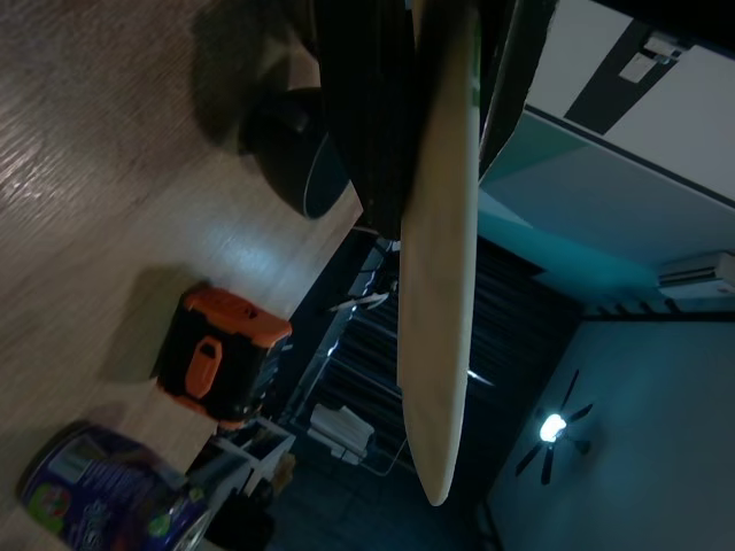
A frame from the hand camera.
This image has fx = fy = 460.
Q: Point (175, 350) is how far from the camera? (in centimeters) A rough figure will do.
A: 34
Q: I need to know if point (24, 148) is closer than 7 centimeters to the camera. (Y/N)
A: N
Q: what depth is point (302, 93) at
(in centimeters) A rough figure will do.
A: 29
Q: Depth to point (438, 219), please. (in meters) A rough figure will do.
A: 0.07
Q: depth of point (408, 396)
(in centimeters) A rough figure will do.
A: 10
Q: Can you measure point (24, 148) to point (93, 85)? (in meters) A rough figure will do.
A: 0.04
